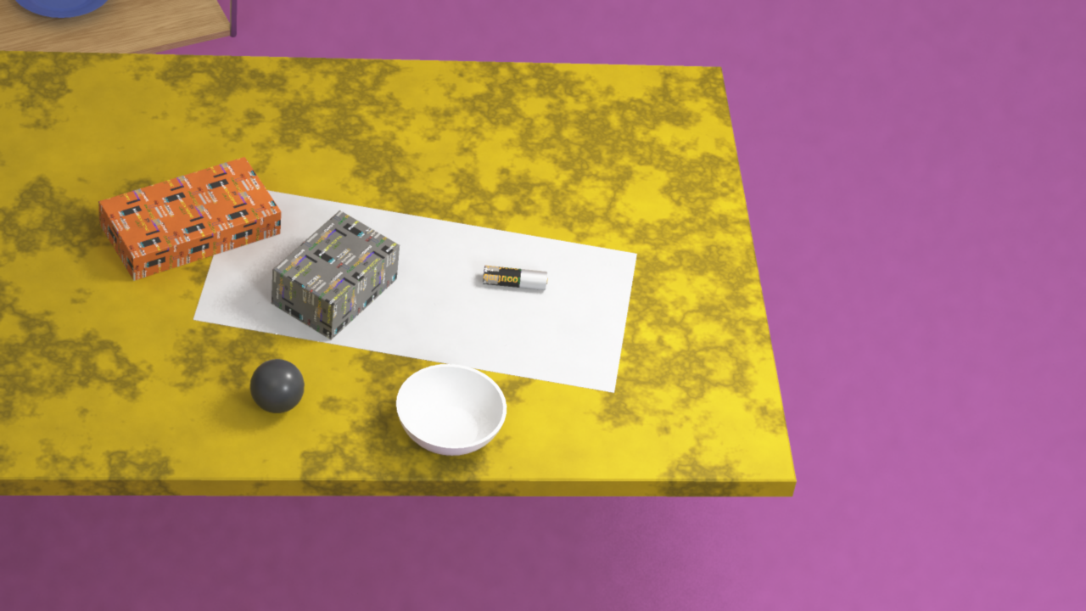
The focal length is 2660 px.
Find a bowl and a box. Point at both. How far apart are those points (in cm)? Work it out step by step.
Bowl: pixel (450, 409), depth: about 280.5 cm
Box: pixel (334, 274), depth: about 284.9 cm
Offset in the image plane: about 19.0 cm
Depth offset = 284.9 - 280.5 = 4.4 cm
Straight-line distance = sqrt(offset in the image plane^2 + depth offset^2) = sqrt(19.0^2 + 4.4^2) = 19.5 cm
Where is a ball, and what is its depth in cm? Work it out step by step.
Location: (277, 386)
Edges: (250, 386), (304, 386)
Span in the image = 304 - 250 = 54 px
True span: about 5.5 cm
Depth = focal length * true span / span in the image = 2660 * 5.5 / 54 = 270.9 cm
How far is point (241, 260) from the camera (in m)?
2.926
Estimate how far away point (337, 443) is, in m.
2.764
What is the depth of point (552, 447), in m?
2.789
